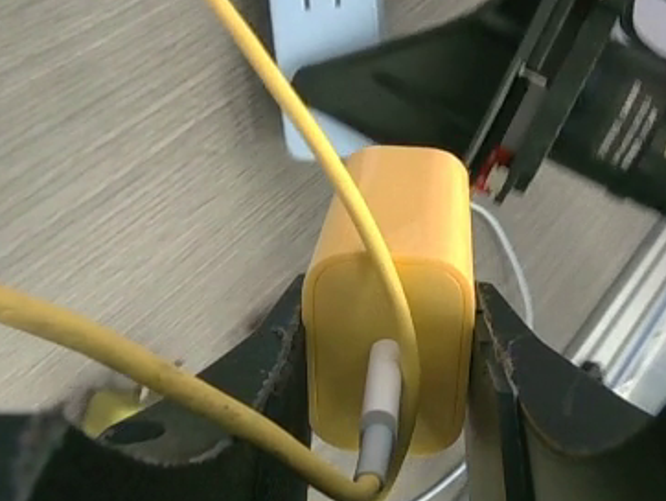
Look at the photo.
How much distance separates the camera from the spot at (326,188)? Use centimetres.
35.1 centimetres
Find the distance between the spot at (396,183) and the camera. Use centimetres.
13.1 centimetres
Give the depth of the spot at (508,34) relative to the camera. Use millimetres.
251 millimetres
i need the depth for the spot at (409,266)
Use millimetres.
113 millimetres
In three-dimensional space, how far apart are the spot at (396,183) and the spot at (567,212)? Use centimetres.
39.4 centimetres
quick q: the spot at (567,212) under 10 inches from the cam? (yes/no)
no
